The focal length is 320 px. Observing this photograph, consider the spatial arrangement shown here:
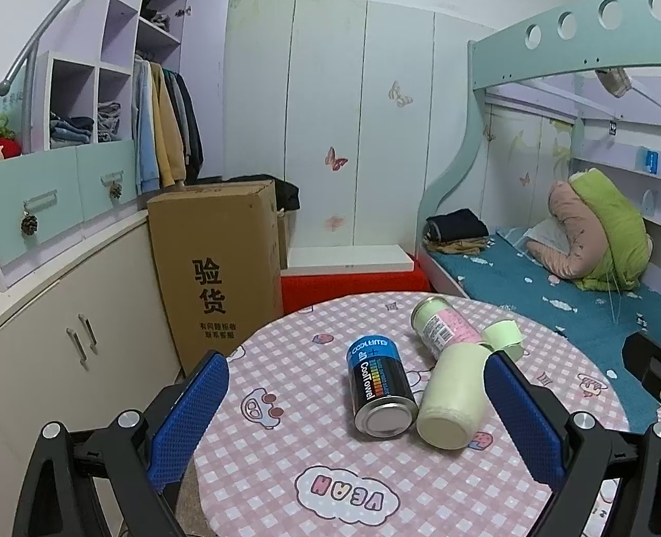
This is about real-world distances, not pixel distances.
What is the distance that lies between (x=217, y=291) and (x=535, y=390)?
1193mm

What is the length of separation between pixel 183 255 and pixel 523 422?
1.19 metres

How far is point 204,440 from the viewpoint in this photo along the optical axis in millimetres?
305

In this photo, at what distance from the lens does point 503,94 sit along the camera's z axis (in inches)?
60.14

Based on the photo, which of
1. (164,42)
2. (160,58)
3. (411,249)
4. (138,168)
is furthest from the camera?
(411,249)

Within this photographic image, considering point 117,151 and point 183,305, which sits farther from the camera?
point 183,305

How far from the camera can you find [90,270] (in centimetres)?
72.3

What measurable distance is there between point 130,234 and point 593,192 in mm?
2091

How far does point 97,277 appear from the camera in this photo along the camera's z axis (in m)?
0.76

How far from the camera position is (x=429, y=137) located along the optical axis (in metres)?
1.69

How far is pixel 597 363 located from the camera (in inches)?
28.95

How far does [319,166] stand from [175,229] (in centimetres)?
93.9

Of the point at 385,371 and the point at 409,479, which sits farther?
the point at 385,371

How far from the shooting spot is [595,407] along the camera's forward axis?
0.949 ft

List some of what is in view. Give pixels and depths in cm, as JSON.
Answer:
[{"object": "pink checked cloth", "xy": [354, 492], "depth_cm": 25.1}, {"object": "cardboard box", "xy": [220, 269], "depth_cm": 112.8}, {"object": "small pale green cup", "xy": [506, 338], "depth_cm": 38.7}, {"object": "cream cup", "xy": [454, 401], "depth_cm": 27.5}]

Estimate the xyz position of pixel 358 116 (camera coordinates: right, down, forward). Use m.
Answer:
(0.145, -0.838, 1.629)

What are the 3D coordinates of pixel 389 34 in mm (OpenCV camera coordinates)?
(306, -1321, 1439)

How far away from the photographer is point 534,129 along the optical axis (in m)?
1.65
